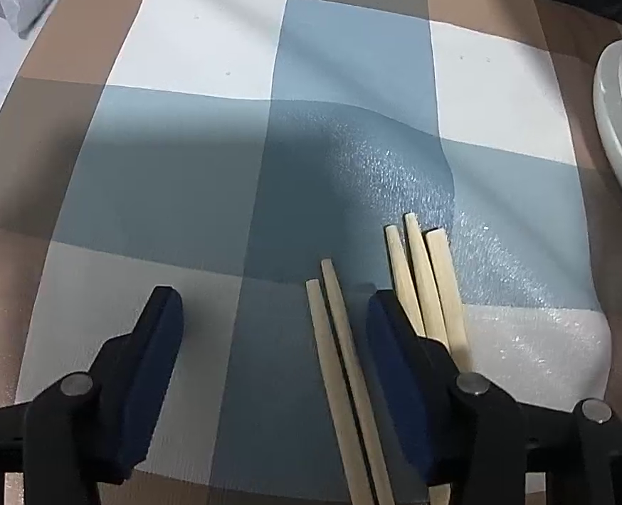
The distance from the camera to point <148, 351> is 9.0 cm.
The distance from the camera to point <332, 368> is 12.2 cm.
The distance from the camera to point <299, 431> is 11.7 cm.
The distance from the camera to point <103, 104> is 13.8 cm.
The distance from the camera to point <591, 126> is 15.9 cm.
The distance from the camera to point <135, 397> is 7.9 cm.
